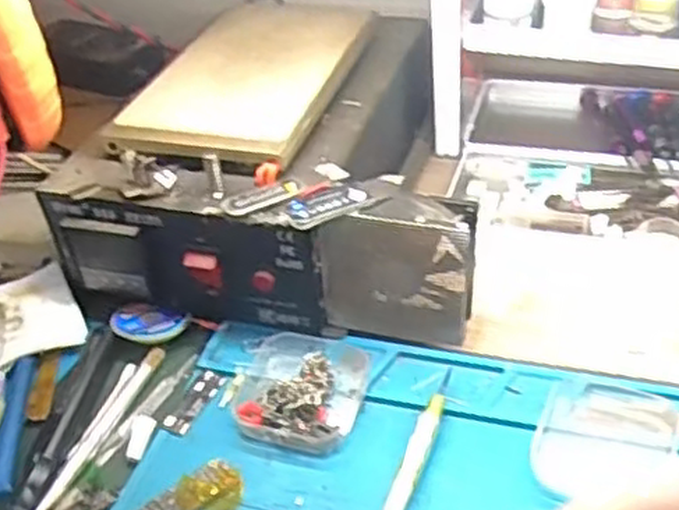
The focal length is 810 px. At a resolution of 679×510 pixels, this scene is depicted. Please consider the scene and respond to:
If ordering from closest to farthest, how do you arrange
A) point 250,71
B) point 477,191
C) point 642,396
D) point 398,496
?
1. point 398,496
2. point 642,396
3. point 250,71
4. point 477,191

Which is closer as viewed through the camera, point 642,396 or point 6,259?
point 642,396

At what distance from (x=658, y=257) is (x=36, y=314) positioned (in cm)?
37.4

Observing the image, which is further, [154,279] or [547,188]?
[547,188]

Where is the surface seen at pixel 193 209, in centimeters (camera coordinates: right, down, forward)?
(-7.7, -2.4, 43.3)

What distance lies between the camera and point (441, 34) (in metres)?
0.546

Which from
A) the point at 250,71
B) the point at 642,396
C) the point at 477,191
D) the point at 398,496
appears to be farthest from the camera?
the point at 477,191

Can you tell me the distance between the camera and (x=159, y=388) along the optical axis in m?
0.451

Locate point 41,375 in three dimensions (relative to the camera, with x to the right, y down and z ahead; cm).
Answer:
(-16.8, 6.8, 46.2)

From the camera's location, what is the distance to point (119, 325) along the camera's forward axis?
0.470m

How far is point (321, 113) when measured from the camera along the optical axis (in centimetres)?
49.0

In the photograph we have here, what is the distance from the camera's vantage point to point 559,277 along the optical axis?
489mm

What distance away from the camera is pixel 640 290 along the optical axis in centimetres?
47.2

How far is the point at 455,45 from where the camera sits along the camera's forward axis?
1.807 ft

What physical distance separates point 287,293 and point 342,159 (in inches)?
3.19

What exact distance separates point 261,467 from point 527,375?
5.85 inches

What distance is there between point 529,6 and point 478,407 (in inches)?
10.96

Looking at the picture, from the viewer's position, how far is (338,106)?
505 millimetres

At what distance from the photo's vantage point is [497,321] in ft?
1.541

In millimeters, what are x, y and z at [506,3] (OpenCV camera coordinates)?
(110, -165, 543)

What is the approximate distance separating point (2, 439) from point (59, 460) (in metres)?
0.035

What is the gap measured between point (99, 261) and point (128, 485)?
0.450 ft

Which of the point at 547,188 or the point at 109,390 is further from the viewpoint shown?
the point at 547,188
